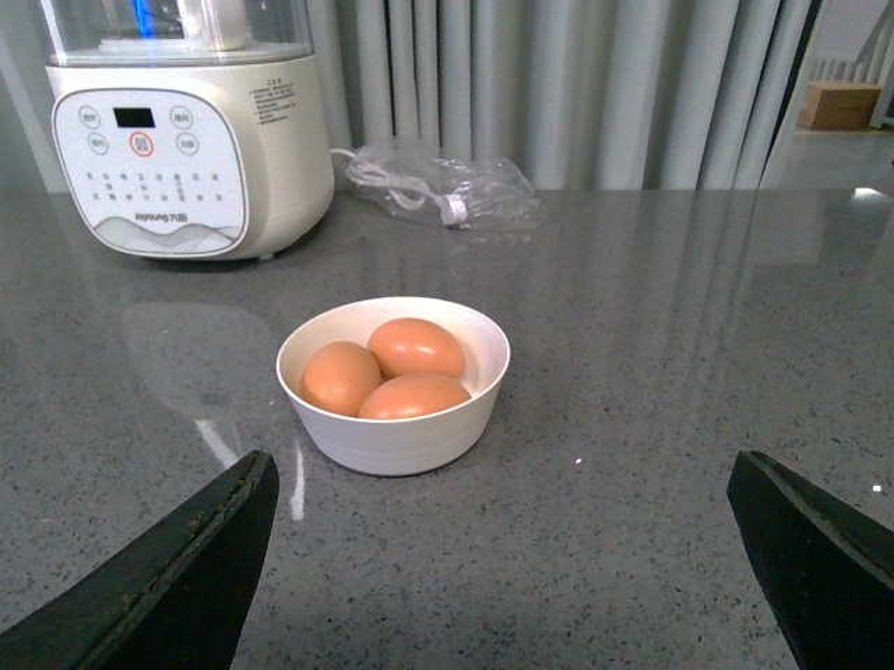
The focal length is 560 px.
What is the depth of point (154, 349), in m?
0.38
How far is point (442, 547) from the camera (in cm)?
23.4
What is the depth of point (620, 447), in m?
0.29
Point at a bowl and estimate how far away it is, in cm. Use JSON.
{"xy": [414, 445], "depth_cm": 24.8}
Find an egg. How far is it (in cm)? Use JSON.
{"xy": [421, 394], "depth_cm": 25.5}
